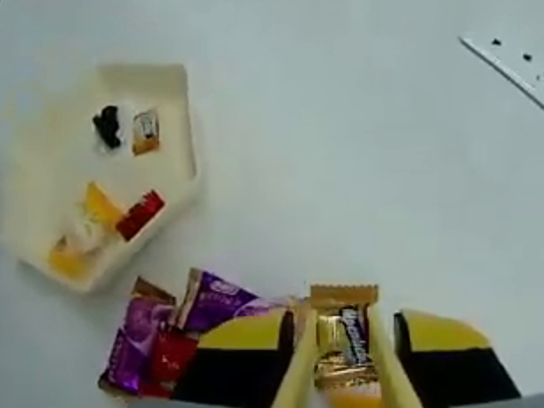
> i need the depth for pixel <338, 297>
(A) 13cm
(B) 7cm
A
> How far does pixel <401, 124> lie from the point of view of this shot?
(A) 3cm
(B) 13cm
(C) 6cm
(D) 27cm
D
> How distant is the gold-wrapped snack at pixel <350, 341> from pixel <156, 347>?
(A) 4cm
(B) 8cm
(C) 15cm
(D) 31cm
C
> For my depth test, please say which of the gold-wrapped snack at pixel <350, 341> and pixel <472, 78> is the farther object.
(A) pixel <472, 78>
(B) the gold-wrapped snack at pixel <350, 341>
A
